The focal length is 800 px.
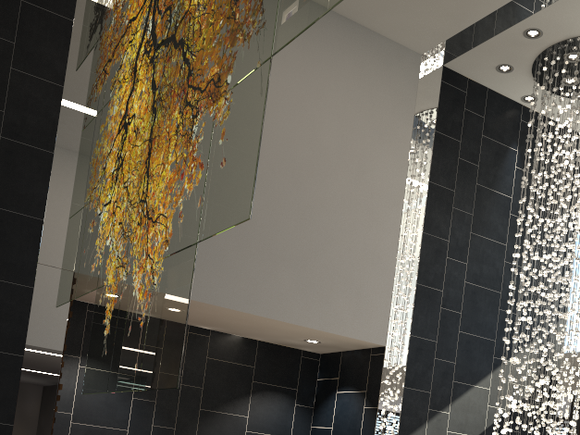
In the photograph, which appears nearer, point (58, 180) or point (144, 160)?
point (144, 160)

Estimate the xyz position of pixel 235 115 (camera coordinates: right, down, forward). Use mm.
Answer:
(-196, -356, 3126)

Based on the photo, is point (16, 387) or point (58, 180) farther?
point (58, 180)

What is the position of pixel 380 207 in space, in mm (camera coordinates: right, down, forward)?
(935, -92, 8487)

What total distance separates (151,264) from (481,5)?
5.57m

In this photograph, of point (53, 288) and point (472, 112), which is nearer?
point (53, 288)

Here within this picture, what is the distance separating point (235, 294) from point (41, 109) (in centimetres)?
219

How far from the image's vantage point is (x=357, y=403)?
8335 mm

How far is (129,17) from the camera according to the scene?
16.1ft

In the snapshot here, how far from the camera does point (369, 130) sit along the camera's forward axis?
8.61m

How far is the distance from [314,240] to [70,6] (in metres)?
2.84

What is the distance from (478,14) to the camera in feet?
27.2

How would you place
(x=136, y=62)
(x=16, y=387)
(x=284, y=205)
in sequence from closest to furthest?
(x=136, y=62) → (x=16, y=387) → (x=284, y=205)

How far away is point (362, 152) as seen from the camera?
8507mm

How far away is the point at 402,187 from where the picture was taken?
342 inches

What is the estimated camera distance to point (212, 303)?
7.34 m

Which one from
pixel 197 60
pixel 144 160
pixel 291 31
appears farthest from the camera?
pixel 144 160

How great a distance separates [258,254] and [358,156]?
1.58 meters

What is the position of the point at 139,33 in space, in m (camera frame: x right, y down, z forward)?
(-0.79, -0.92, 4.64)

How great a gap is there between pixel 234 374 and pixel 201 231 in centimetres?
577

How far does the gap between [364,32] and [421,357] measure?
3.33 metres

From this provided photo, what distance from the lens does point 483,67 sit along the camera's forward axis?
30.1 feet

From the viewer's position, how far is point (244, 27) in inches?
128
